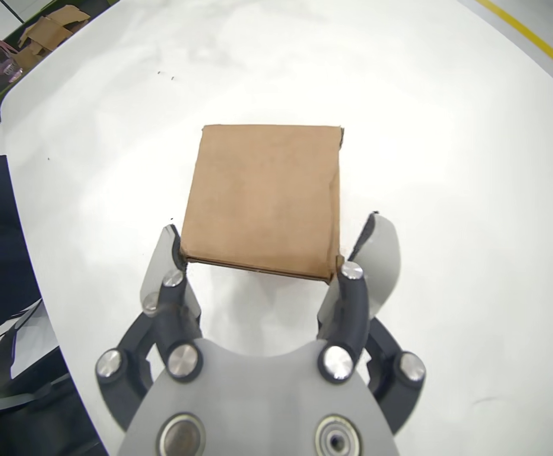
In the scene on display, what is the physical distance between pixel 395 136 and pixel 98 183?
31.8cm

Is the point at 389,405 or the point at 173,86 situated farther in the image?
the point at 173,86

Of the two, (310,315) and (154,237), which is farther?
(154,237)

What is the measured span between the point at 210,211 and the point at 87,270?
0.194m

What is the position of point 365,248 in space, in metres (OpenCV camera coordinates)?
(0.040, 0.013, 0.085)

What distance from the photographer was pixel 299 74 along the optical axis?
0.220 metres

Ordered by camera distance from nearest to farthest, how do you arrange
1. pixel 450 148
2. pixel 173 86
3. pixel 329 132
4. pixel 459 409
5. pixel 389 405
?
pixel 389 405 → pixel 329 132 → pixel 459 409 → pixel 450 148 → pixel 173 86

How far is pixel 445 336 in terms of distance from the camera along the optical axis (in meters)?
0.152

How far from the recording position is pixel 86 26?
28.9cm

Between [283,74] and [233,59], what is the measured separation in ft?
0.218

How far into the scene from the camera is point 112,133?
235 millimetres

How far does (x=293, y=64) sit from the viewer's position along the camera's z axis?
224 mm

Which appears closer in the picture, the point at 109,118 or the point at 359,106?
the point at 359,106

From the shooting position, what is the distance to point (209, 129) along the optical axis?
11.8 centimetres

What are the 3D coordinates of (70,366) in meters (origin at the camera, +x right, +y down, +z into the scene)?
(-0.201, 0.151, 0.187)

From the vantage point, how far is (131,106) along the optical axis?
240mm

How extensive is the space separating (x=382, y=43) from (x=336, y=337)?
298 millimetres

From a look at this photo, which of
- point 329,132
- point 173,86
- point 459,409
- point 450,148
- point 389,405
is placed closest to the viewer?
point 389,405

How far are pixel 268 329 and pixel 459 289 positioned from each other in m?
0.162

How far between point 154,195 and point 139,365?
0.577ft

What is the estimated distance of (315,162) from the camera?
0.351ft

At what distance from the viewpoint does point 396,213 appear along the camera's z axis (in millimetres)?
178

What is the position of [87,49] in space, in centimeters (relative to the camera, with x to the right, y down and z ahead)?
(-26.8, -24.8, 27.5)
